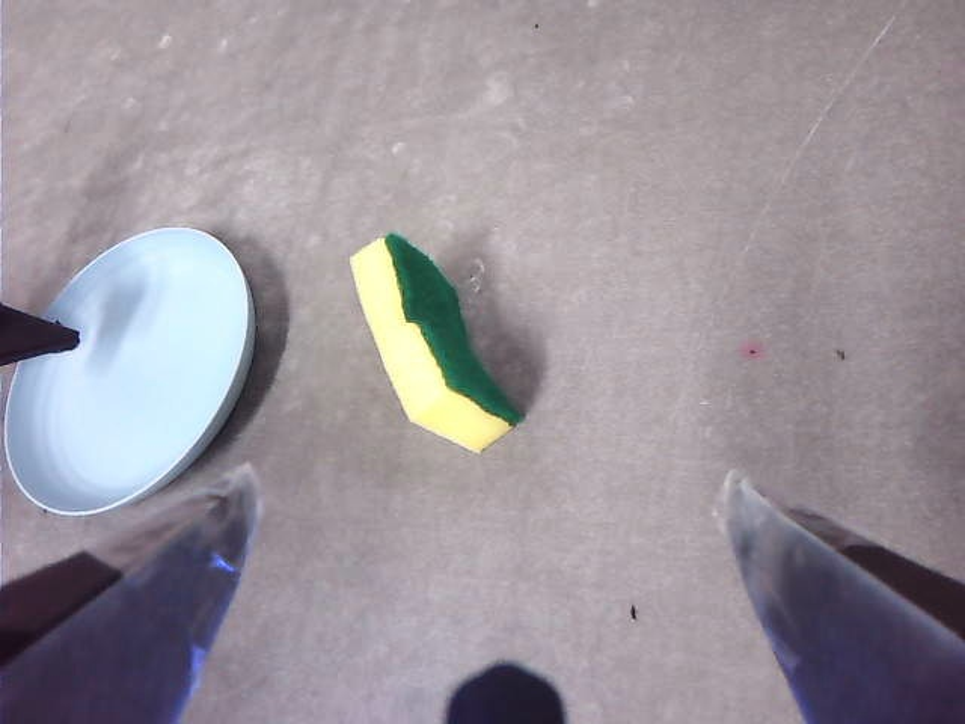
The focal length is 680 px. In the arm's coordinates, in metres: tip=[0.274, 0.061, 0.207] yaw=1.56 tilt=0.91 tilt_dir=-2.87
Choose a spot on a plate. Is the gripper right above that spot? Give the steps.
Plate: at (130, 370)
Where the gripper would land: (640, 622)
Gap right in the image ≈ -0.324 m
Gap up in the image ≈ 0.171 m
Image right, in the arm's axes = (cos(yaw), sin(yaw)) = (cos(1.56), sin(1.56)) = (0.011, 1.000)
Image up, in the arm's axes = (-sin(yaw), cos(yaw)) = (-1.000, 0.011)
Move = gap right · image right + gap up · image up = -0.324 · (0.011, 1.000) + 0.171 · (-1.000, 0.011) = (-0.175, -0.322) m
Goal = tip + move = (0.274, 0.061) + (-0.175, -0.322) = (0.099, -0.261) m
Distance to move = √((-0.175)² + (-0.322)²) = 0.366 m
Lined up (within 0.02 m)? 0.366 ≥ 0.02, so no
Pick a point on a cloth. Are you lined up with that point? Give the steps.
Cloth: at (433, 344)
Where the gripper would land: (640, 622)
Gap right in the image ≈ -0.073 m
Gap up in the image ≈ 0.114 m
Image right, in the arm's axes = (cos(yaw), sin(yaw)) = (cos(1.56), sin(1.56)) = (0.011, 1.000)
Image up, in the arm's axes = (-sin(yaw), cos(yaw)) = (-1.000, 0.011)
Move = gap right · image right + gap up · image up = -0.073 · (0.011, 1.000) + 0.114 · (-1.000, 0.011) = (-0.115, -0.072) m
Goal = tip + move = (0.274, 0.061) + (-0.115, -0.072) = (0.159, -0.011) m
Distance to move = √((-0.115)² + (-0.072)²) = 0.136 m
Lined up (within 0.02 m)? 0.136 ≥ 0.02, so no
